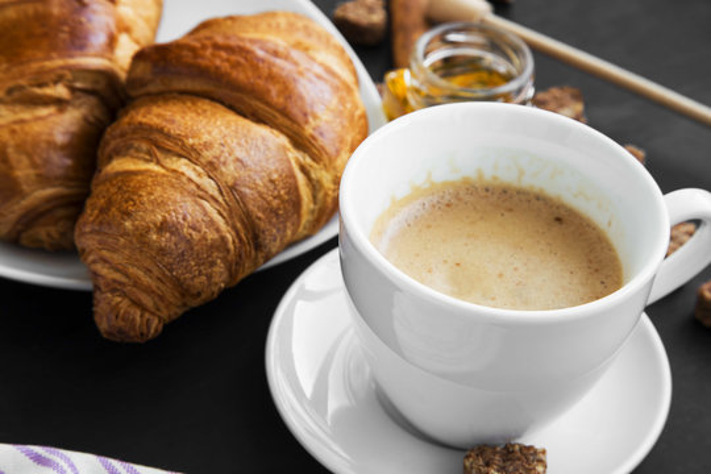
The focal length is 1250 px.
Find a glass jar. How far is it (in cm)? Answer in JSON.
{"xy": [461, 69], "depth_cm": 47.4}
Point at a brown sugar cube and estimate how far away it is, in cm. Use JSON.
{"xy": [562, 102], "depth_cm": 47.4}
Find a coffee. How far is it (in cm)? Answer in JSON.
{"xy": [499, 245], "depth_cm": 35.2}
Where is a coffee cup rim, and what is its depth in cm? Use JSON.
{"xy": [479, 308], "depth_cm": 30.2}
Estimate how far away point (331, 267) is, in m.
0.385
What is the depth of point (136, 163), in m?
0.384
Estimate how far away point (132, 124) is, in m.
0.391
